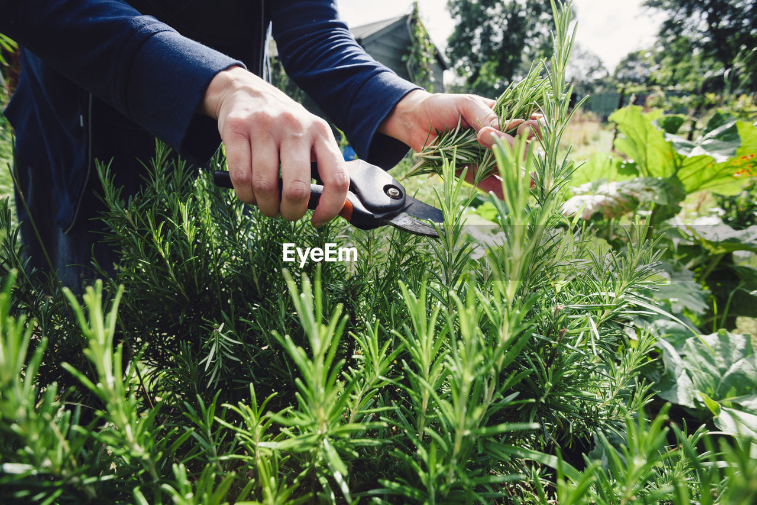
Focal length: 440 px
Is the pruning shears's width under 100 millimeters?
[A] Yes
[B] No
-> A
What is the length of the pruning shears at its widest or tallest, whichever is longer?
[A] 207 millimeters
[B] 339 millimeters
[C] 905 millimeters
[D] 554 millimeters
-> A
